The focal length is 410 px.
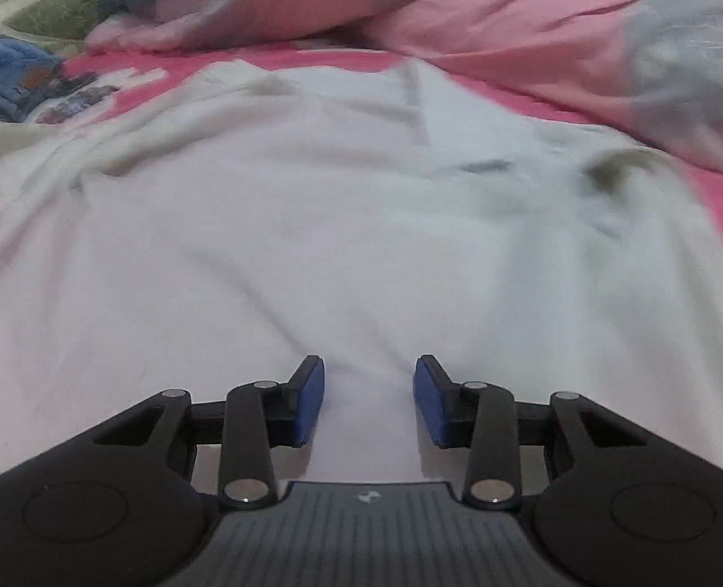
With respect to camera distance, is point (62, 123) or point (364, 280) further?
point (62, 123)

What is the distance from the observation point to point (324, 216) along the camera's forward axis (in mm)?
214

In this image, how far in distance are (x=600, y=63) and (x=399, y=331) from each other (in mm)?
321

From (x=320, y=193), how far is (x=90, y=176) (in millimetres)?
161

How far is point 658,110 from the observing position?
26.7cm

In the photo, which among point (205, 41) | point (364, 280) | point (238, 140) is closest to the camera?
point (364, 280)

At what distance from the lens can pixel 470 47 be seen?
373 mm

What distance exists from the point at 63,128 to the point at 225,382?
42.8cm

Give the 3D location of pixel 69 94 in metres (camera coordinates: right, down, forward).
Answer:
(-0.451, -0.296, 0.469)

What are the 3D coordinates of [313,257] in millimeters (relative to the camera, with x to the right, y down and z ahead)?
(-22, -16, 191)

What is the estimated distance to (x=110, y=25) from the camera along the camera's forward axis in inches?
23.27

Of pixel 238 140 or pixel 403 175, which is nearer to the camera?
pixel 403 175

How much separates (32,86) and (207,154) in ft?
1.685

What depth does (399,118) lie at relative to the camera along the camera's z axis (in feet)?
0.941

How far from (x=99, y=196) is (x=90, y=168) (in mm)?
36

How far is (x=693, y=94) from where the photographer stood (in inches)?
9.45

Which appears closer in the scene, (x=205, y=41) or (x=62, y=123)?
(x=62, y=123)

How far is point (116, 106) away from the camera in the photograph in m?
0.392

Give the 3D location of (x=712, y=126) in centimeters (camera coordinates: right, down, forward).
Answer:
(30.2, -13.9, 24.2)

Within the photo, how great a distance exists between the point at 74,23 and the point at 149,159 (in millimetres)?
764

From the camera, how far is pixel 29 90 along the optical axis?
441mm

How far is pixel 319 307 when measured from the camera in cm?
16.9

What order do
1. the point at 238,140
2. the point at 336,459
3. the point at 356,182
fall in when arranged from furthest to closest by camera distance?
the point at 238,140 > the point at 356,182 > the point at 336,459
